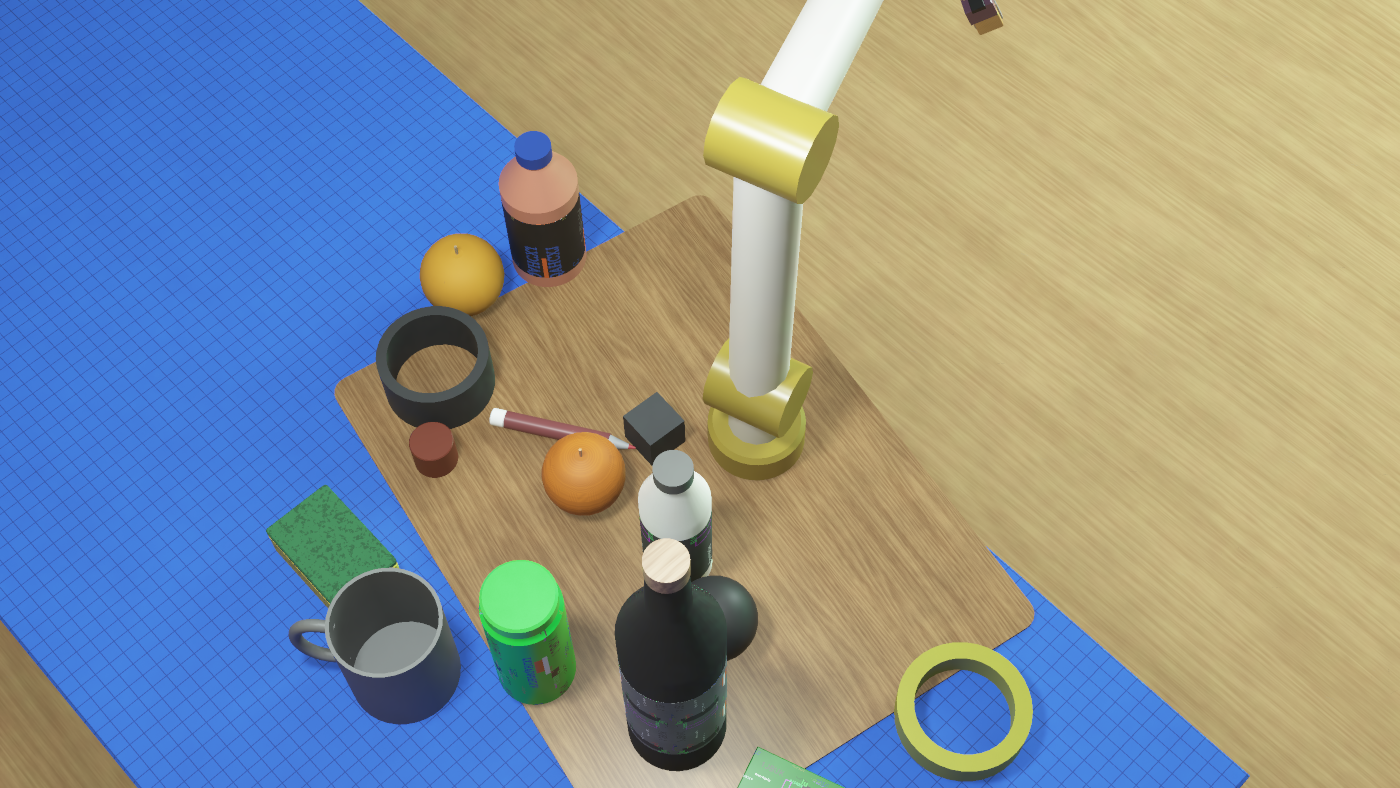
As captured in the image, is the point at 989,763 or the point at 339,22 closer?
the point at 989,763

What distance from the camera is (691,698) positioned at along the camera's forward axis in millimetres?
1193

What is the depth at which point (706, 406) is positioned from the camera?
1.481 m

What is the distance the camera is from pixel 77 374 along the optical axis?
4.945 feet

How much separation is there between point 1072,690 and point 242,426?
28.15 inches

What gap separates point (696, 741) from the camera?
4.181 ft

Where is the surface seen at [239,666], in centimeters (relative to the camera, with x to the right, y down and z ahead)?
(-36.1, 21.4, 137.3)

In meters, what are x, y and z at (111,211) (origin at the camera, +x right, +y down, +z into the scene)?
(-0.535, -0.166, 1.593)

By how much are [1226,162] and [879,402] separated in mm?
711

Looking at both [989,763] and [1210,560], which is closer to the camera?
[989,763]

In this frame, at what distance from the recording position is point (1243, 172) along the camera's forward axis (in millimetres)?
2744

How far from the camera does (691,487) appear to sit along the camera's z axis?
1.283 meters

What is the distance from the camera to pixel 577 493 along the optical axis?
4.544 ft

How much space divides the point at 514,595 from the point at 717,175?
1599 mm

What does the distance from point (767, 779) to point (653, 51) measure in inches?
71.30

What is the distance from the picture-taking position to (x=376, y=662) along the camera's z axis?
4.492 ft
